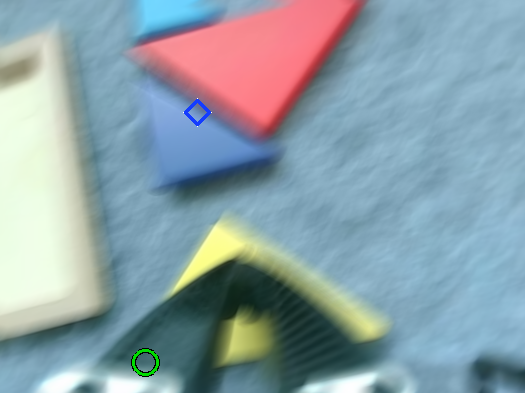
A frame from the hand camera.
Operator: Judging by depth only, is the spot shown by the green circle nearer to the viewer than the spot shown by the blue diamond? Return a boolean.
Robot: true
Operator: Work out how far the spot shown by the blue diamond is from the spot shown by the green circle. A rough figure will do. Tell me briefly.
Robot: Somewhere around 9 cm.
